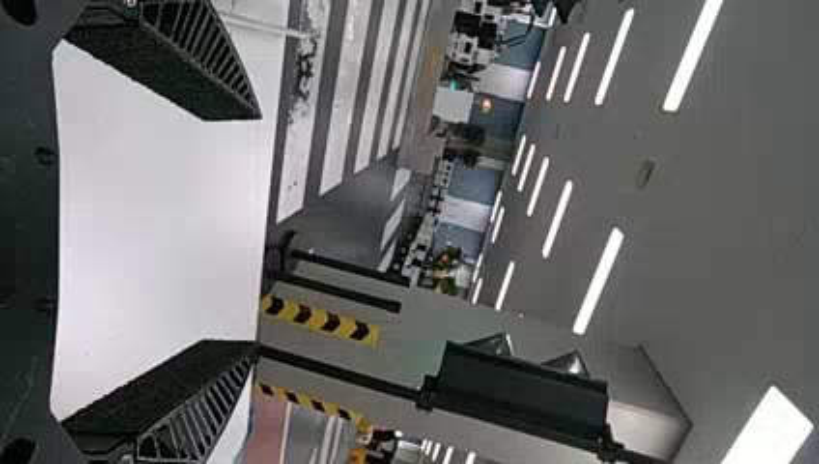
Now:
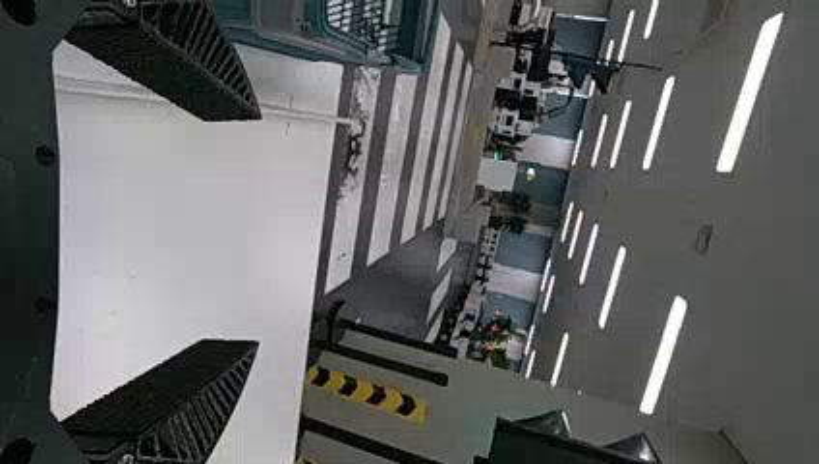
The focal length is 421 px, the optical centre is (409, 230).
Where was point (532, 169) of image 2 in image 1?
[488, 100]
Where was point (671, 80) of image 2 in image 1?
[630, 13]
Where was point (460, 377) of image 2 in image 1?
[412, 305]
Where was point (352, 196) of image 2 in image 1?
[303, 121]
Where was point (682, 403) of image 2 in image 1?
[610, 323]
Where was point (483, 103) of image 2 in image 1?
[442, 26]
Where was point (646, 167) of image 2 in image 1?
[598, 102]
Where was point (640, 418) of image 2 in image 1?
[573, 338]
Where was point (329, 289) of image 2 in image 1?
[281, 218]
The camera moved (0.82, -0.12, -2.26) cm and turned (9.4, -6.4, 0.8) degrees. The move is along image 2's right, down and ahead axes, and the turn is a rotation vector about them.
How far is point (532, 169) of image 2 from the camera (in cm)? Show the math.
In image 1: (488, 100)
Lens distortion: small
With the camera's turn undone = (488, 100) rotated by (-9.4, 6.4, -0.8) degrees = (533, 169)
Parallax in x = 533 - 532 = 1 px, too small to triangulate
Estimated depth ≈ 1377.3 cm
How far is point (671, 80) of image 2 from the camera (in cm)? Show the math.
In image 1: (630, 13)
Lens distortion: small
With the camera's turn undone = (630, 13) rotated by (-9.4, 6.4, -0.8) degrees = (673, 80)
Parallax in x = 673 - 671 = 2 px, too small to triangulate
Estimated depth ≈ 552.8 cm
